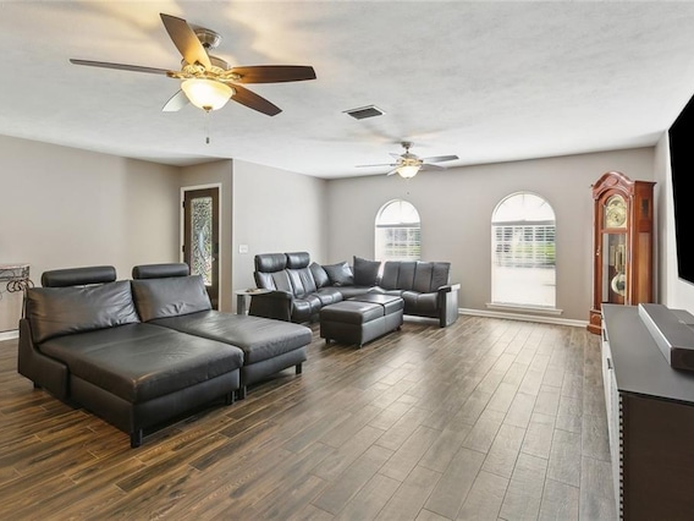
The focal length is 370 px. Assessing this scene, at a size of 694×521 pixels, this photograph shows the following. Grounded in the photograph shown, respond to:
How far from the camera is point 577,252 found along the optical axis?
5590 mm

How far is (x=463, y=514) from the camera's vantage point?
5.74 feet

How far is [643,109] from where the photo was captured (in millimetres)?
3604

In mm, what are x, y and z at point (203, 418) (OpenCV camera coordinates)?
(-1052, 1163, 2714)

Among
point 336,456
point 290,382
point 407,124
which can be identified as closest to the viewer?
point 336,456

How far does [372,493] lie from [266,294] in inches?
150

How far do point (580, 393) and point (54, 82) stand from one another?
522 cm

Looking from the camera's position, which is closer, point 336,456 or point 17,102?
point 336,456

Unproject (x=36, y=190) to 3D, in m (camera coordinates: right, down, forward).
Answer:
(-4.24, -0.96, 5.09)

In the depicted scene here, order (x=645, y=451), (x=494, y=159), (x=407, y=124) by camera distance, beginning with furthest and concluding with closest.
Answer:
(x=494, y=159)
(x=407, y=124)
(x=645, y=451)

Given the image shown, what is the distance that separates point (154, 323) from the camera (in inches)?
143

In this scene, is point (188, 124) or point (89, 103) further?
point (188, 124)

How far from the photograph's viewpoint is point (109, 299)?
11.4ft

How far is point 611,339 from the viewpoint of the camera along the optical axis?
7.37 ft

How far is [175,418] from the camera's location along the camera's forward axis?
272cm

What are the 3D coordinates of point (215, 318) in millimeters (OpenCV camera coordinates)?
(-1339, 594, 3775)

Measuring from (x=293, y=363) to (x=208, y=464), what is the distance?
137cm

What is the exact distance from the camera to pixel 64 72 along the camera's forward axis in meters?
2.98

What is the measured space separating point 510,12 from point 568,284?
15.5 feet

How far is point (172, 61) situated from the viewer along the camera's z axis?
2.75 m

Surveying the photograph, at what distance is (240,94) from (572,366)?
4030 millimetres

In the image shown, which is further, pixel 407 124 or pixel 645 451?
pixel 407 124

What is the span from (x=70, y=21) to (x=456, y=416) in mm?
3660
